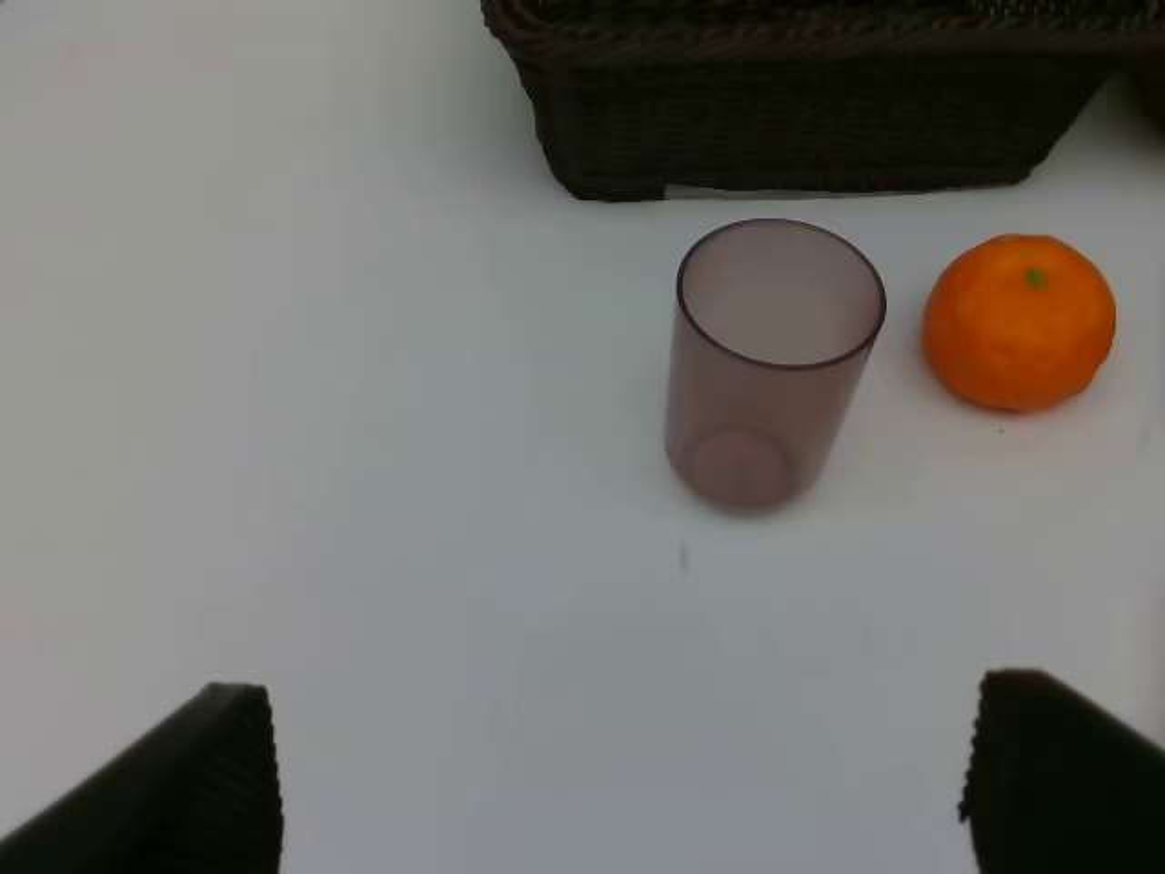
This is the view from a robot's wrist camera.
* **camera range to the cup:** 35.3 cm
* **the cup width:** 6.6 cm
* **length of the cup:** 11.0 cm
